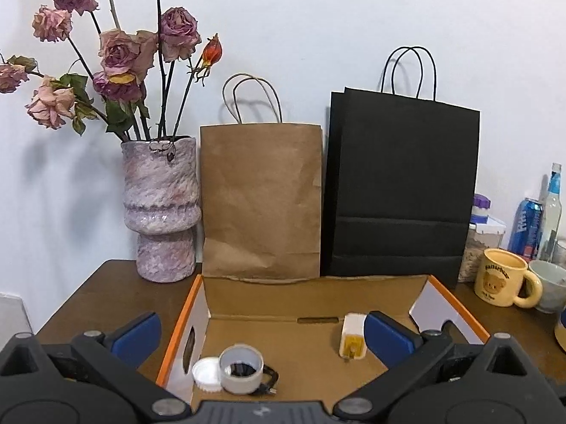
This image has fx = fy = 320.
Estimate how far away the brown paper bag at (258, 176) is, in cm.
54.1
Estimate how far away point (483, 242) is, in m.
0.496
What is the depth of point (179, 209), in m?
0.488
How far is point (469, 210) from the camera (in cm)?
46.8
